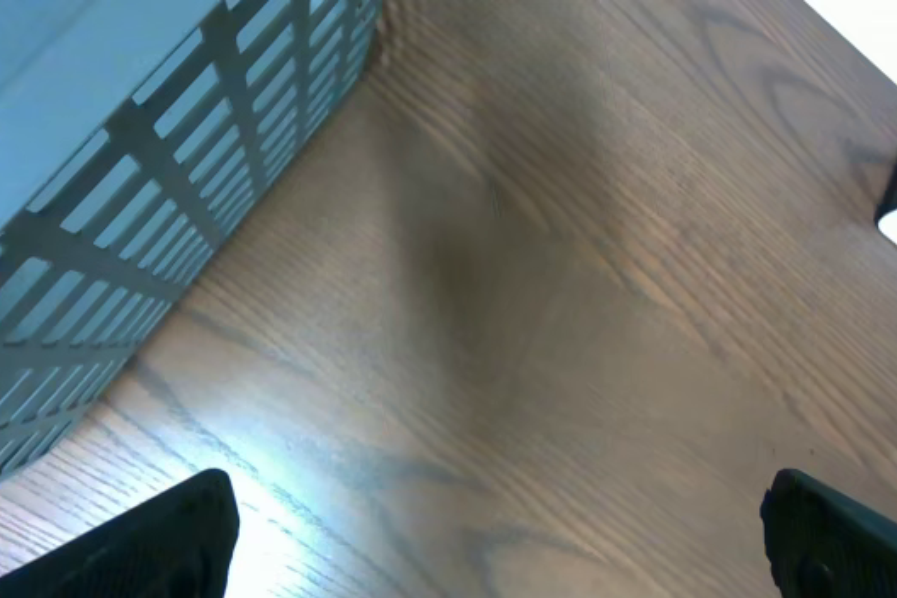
- Find: distance between gripper tips and the grey slatted basket at <62, 294>. Answer in a sentence.
- It measures 17.3 centimetres.
